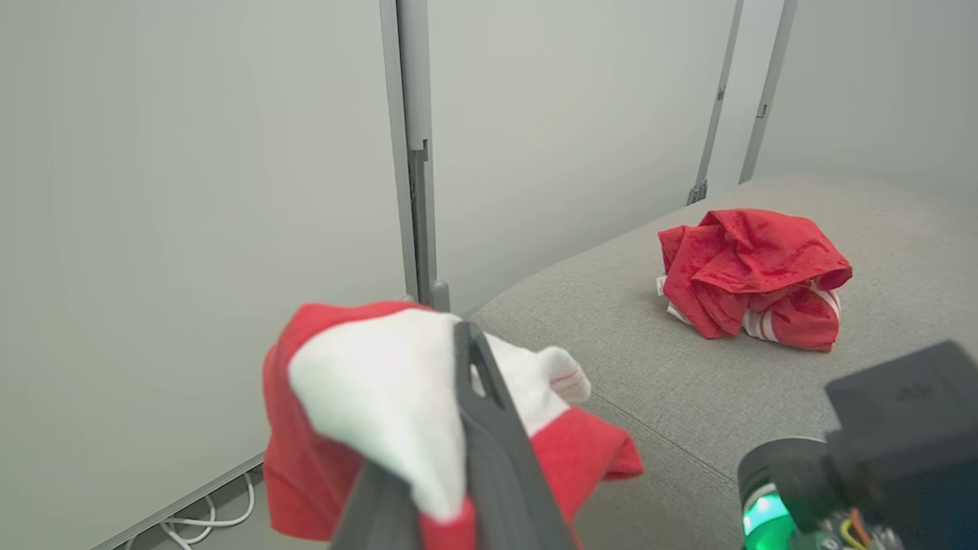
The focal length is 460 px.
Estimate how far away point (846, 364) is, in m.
0.430
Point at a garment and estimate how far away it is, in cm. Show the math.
Pixel: (755, 265)
Opposite edges: (746, 330), (760, 210)
Apparent span = sqrt((760 - 746)^2 + (330 - 210)^2) = 121 px
True span ≈ 12.1 cm
Distance from the camera = focal length * true span / apparent span = 460 * 12.1 / 121 = 46.0 cm
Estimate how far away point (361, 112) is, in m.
0.639
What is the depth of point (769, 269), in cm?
42.9
